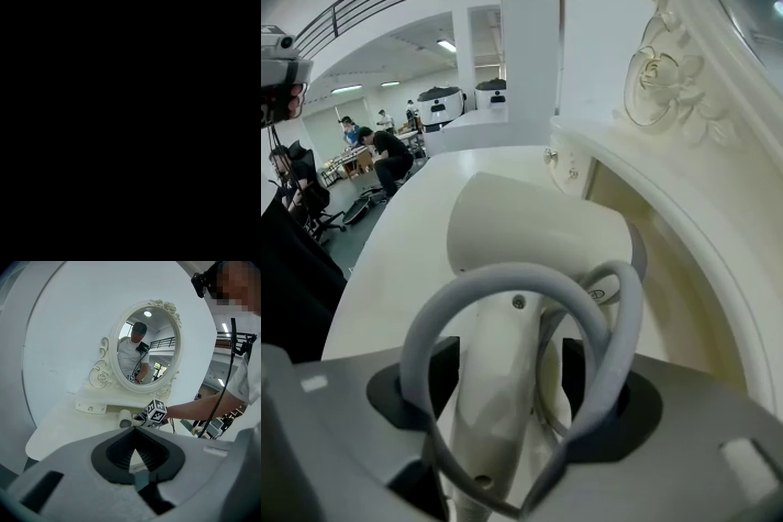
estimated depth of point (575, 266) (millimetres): 87
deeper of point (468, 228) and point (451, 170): point (451, 170)
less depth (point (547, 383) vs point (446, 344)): point (446, 344)
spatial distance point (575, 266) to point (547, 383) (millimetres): 90
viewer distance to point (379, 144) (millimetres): 1281
